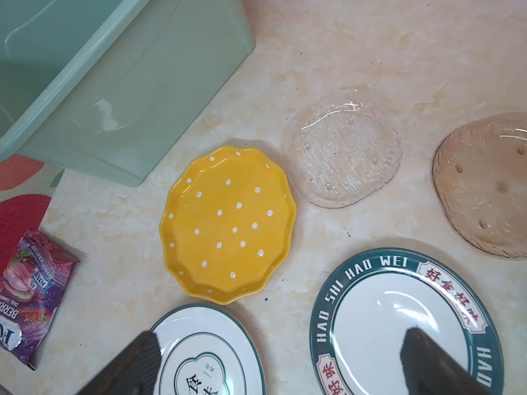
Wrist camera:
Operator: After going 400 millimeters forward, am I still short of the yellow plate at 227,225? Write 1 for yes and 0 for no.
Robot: 0
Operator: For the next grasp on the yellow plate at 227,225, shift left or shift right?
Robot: Left.
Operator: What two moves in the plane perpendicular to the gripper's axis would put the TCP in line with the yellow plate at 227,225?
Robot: Left: 68 millimeters, down: 133 millimeters.
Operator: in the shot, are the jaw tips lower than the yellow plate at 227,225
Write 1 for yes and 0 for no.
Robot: 1.
